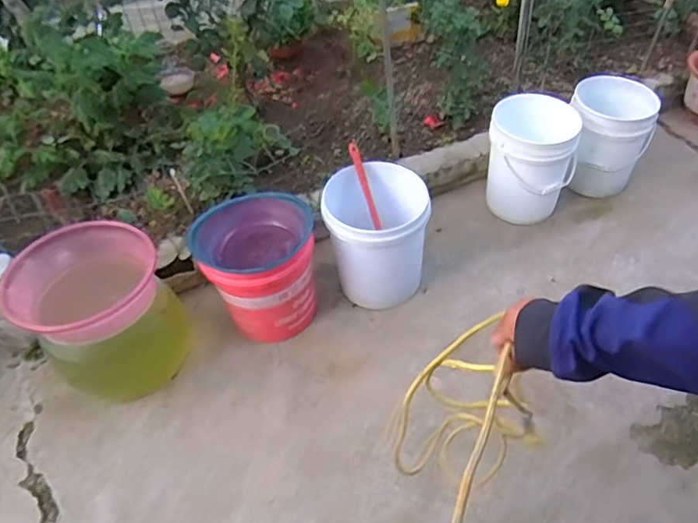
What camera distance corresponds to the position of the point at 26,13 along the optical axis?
1936 millimetres

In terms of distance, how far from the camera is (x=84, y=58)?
167.0cm

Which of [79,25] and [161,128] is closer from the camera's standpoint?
[79,25]

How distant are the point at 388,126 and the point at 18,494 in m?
1.61

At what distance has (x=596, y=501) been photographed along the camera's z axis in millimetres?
1302

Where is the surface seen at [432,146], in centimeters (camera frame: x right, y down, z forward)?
(34.4, -47.0, 216.2)

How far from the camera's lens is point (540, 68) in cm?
242.4

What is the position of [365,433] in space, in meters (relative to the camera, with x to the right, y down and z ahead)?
(0.052, 0.470, 1.495)

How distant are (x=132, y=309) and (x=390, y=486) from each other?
2.597ft

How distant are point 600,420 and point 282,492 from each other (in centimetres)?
84.9

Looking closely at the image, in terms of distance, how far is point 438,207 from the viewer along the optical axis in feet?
6.79

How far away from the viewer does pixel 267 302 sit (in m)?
1.56

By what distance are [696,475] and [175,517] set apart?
52.20 inches

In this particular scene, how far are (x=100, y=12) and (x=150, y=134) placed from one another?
1.488 feet

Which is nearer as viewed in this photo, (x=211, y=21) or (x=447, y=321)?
(x=447, y=321)

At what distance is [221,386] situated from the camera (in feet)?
5.39

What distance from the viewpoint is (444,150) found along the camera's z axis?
2.11m

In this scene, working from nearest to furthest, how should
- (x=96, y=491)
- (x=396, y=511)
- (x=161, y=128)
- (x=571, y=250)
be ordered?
1. (x=396, y=511)
2. (x=96, y=491)
3. (x=571, y=250)
4. (x=161, y=128)

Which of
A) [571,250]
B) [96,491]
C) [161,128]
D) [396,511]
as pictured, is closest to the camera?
[396,511]

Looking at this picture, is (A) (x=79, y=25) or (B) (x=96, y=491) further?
(A) (x=79, y=25)

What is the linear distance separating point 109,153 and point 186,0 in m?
0.63

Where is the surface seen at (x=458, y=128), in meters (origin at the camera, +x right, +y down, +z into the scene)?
(0.464, -0.562, 2.220)

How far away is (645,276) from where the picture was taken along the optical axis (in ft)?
6.13
